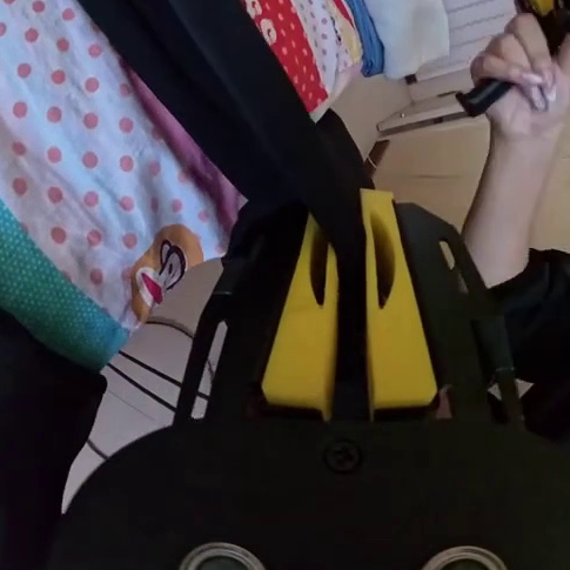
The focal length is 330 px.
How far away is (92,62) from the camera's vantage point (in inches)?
4.70

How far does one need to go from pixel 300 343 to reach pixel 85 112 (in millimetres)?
134

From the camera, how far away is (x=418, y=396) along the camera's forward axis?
0.065 m

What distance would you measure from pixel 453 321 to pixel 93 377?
160 mm

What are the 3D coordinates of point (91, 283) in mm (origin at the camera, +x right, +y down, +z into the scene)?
(-87, 4, 139)

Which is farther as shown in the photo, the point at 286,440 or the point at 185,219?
the point at 185,219

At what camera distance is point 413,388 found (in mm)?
66

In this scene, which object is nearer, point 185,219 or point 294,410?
point 294,410

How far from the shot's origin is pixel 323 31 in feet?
0.915

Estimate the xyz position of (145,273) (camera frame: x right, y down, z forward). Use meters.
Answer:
(-0.070, -0.003, 0.163)

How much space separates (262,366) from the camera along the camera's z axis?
0.075 meters

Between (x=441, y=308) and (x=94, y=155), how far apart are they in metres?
0.148

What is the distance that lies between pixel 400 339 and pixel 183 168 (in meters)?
0.137

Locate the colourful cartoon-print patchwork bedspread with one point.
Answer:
(25, 93)

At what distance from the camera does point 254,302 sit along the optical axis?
0.086m

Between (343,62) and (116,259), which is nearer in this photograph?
(116,259)

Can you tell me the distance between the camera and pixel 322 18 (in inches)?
10.75

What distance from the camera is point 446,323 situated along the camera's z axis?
0.074m
